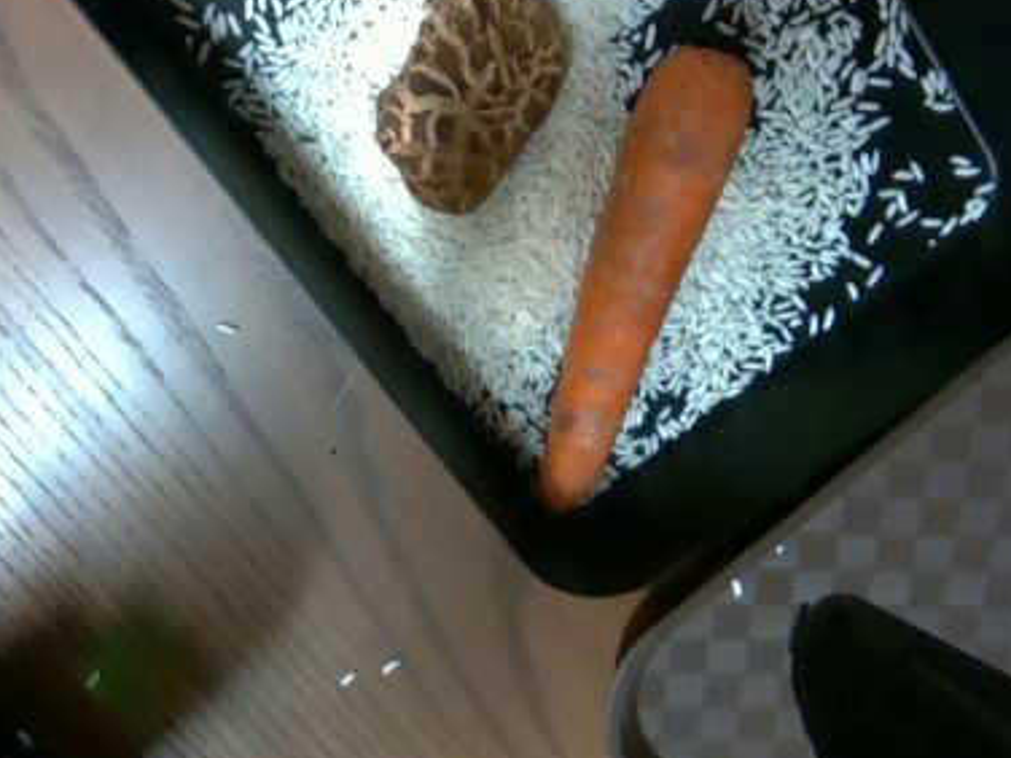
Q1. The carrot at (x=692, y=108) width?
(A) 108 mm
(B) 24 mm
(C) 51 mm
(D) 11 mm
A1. (B) 24 mm

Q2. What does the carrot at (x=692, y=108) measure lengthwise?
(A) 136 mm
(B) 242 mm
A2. (A) 136 mm

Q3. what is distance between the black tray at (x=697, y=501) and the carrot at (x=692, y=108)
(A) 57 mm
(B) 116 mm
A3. (B) 116 mm

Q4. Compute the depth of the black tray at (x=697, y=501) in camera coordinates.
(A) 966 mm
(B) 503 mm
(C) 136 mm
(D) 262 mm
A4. (D) 262 mm

